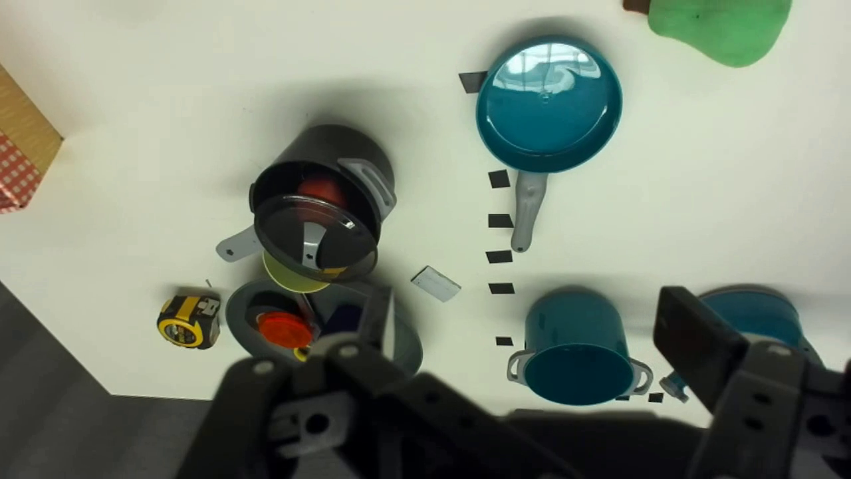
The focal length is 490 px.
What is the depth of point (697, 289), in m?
0.533
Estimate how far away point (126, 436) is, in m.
1.380
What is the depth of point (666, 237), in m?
0.492
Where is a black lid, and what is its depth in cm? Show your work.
Pixel: (314, 237)
Endpoints: (255, 213), (374, 264)
Apparent span = √((374 - 255)² + (264 - 213)²) = 129 px
Physical span ≈ 11.2 cm
Depth = focal length · physical span / apparent span = 490 · 11.2 / 129 = 42.5 cm
